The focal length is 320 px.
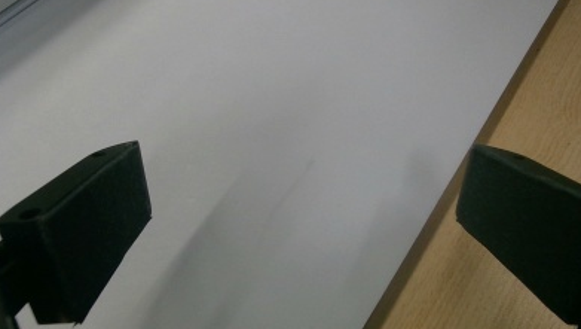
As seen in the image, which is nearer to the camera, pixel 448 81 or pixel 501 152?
pixel 501 152

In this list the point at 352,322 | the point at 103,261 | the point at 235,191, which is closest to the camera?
the point at 103,261

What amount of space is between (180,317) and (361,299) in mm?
59

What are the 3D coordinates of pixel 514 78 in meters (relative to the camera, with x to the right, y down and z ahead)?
(0.106, -0.041, 0.155)

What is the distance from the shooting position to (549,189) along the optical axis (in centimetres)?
6.6

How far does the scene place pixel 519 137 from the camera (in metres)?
0.141

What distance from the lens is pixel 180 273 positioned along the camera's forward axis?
11.0 centimetres

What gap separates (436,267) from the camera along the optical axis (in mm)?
120

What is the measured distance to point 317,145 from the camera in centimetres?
12.9

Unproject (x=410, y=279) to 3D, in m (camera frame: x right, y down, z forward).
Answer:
(0.044, 0.042, 0.119)

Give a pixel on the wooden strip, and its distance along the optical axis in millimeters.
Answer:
(531, 101), 149 millimeters

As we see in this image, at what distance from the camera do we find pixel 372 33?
0.156 meters

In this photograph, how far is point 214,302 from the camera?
10.5 cm

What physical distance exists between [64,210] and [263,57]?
116mm

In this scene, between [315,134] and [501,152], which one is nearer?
[501,152]

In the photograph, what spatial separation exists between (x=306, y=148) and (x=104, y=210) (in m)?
0.078

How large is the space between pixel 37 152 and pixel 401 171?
0.513ft

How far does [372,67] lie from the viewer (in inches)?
5.73
